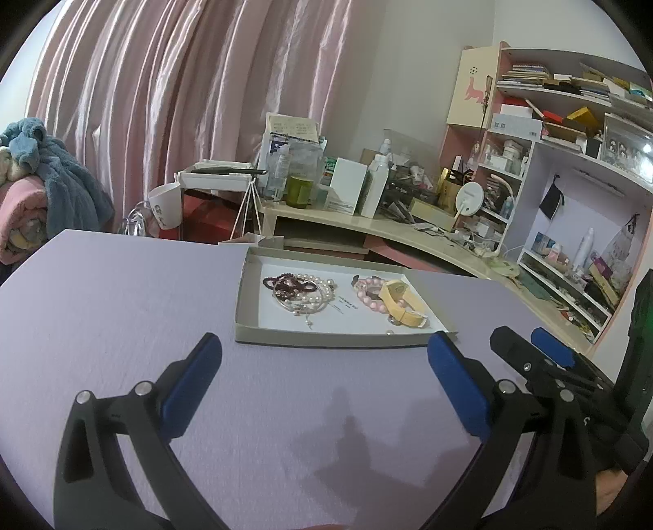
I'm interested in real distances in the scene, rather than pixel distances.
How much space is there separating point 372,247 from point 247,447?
78.3 cm

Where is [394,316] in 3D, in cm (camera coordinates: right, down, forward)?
(9.8, 7.1, 34.6)

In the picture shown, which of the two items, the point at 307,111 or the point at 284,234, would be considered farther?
the point at 307,111

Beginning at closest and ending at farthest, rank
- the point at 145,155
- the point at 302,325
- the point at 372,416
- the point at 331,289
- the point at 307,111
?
the point at 372,416, the point at 302,325, the point at 331,289, the point at 145,155, the point at 307,111

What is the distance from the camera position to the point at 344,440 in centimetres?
17.8

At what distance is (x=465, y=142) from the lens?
3.816 feet

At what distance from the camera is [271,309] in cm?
31.4

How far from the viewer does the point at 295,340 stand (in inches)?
10.17

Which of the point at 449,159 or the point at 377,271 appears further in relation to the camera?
the point at 449,159

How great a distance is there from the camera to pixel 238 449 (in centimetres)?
14.8

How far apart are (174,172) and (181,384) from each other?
1047 mm

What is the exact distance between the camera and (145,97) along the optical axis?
0.621 metres

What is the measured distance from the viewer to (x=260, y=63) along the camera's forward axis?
0.770 metres

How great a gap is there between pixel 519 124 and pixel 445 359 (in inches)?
47.77

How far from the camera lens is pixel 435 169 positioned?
3.925 feet

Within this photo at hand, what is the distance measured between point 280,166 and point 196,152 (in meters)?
0.469

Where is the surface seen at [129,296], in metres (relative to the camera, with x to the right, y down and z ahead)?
(-0.252, 0.039, 0.250)

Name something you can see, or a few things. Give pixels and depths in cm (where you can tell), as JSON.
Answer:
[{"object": "shallow grey tray", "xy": [249, 301], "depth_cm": 31.1}, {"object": "lilac table", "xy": [122, 294], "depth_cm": 24.8}, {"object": "pink bead bracelet", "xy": [367, 292]}, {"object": "dark red bead string", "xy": [300, 290]}, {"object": "yellow watch strap", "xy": [402, 304]}]
